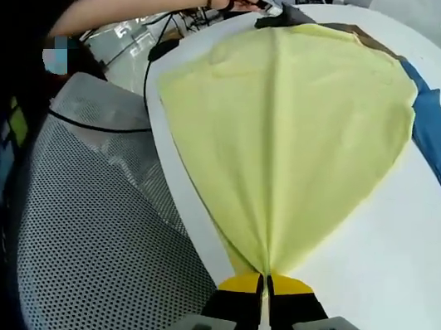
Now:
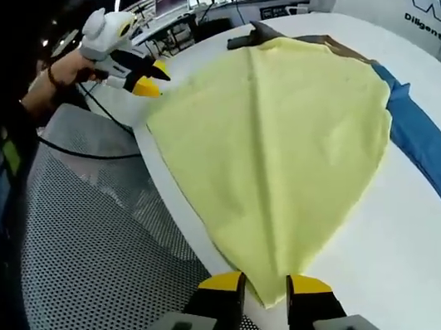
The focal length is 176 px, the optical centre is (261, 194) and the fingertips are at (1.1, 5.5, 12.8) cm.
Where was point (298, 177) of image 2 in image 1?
[307, 164]
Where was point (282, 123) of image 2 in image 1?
[299, 107]
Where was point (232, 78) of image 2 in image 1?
[254, 56]
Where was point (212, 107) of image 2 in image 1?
[228, 83]
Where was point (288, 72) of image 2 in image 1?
[313, 58]
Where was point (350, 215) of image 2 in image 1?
[356, 213]
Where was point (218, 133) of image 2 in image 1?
[230, 110]
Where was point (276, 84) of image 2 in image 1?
[299, 68]
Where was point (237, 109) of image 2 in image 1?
[254, 88]
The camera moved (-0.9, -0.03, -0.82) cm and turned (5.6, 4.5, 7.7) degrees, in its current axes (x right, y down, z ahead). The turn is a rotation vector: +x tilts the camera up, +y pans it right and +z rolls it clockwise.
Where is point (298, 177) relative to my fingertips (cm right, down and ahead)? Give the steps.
Same point in image 1: (307, 164)
Lens distortion: small
Without the rotation = (307, 164) rotated by (-5.6, -4.5, -7.7) degrees = (289, 177)
Disparity in x = 289 - 298 = -9 px, too small to triangulate
Depth ~ 15.2 cm
Right of the camera = (x - centre x) * depth / focal length = (298 - 261) * 15.2 / 176 = 3.2 cm
Down from the camera = (y - centre y) * depth / focal length = (177 - 194) * 15.2 / 176 = -1.5 cm
Offset = (right, down, depth) - fingertips = (3.2, -1.5, 15.2) - (1.1, 5.5, 12.8) = (2.1, -7.0, 2.4) cm
Between the fingers? no
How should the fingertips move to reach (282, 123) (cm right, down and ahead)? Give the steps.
Same point in image 1: (299, 107)
Lens distortion: too large to triangulate
Depth ~ 17.7 cm
Right of the camera ~ 2.3 cm
Down from the camera ~ -7.6 cm
Offset = (right, down, depth) - fingertips = (2.3, -7.6, 17.7) - (1.1, 5.5, 12.8) = (1.2, -13.1, 4.9) cm
Between the fingers? no
